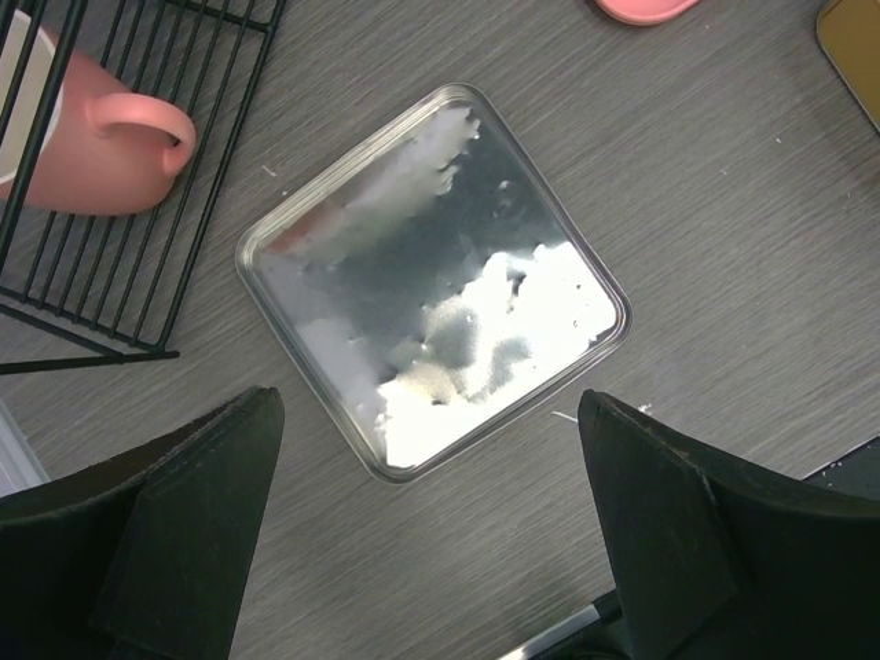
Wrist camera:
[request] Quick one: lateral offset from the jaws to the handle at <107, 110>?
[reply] Left: 14.4 cm.
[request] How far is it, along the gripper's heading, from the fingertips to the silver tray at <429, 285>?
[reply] 15.2 cm.
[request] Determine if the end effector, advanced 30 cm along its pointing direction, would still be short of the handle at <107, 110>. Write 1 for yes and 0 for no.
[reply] 0
